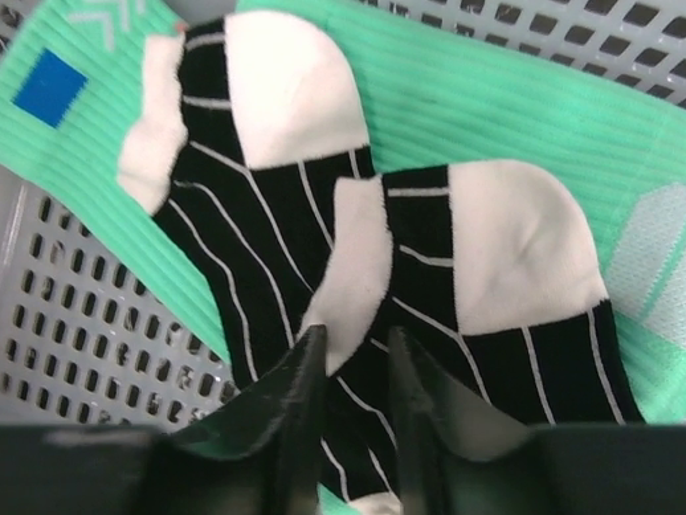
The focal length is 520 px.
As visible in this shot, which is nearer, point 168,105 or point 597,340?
point 597,340

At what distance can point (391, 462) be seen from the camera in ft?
0.542

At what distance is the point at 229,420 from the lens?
0.267 ft

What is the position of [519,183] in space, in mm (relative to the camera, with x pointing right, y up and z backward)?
(48, 20, -140)

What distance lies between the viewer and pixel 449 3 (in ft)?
0.489

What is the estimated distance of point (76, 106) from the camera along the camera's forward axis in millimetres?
189

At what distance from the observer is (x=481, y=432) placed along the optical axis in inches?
2.89

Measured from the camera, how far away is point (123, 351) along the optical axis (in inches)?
8.75

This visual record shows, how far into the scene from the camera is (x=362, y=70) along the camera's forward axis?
161 millimetres

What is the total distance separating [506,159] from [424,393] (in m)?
0.077

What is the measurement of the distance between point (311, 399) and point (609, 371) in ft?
0.259

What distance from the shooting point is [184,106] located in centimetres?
17.1

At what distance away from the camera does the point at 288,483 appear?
3.08 inches

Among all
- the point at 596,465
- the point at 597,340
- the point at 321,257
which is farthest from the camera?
the point at 321,257

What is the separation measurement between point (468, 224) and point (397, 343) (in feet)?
0.134

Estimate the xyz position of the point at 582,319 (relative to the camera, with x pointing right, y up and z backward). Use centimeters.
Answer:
(6.3, -1.6, -13.4)

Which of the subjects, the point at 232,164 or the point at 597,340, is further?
the point at 232,164

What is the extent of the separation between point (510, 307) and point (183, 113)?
120 millimetres

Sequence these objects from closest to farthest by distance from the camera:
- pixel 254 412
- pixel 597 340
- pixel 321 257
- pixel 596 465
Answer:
pixel 596 465
pixel 254 412
pixel 597 340
pixel 321 257

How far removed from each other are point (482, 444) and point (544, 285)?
8.1 centimetres

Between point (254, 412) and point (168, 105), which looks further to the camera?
point (168, 105)

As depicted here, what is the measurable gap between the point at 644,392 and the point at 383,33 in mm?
125

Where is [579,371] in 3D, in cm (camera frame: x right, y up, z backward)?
(6.3, -3.0, -13.5)
